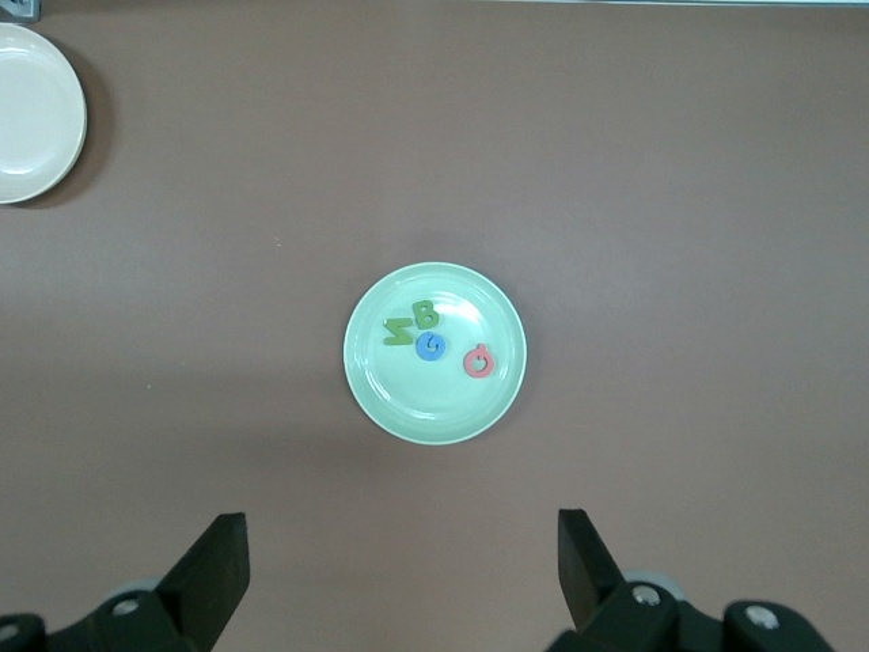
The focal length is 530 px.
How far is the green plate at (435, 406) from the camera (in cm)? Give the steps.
Actual size ≈ 19.9 cm
Edge pixels: (342, 353), (526, 353)
Size in the image = 526 - 342 = 184 px
Depth = focal length * actual size / size in the image = 530 * 19.9 / 184 = 57.3 cm
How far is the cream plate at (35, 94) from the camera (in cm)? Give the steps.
Actual size ≈ 17.1 cm
Edge pixels: (44, 37), (44, 193)
Size in the image = 193 - 37 = 156 px
Depth = focal length * actual size / size in the image = 530 * 17.1 / 156 = 58.1 cm
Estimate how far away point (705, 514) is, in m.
0.59
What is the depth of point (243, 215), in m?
0.60
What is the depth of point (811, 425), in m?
0.58
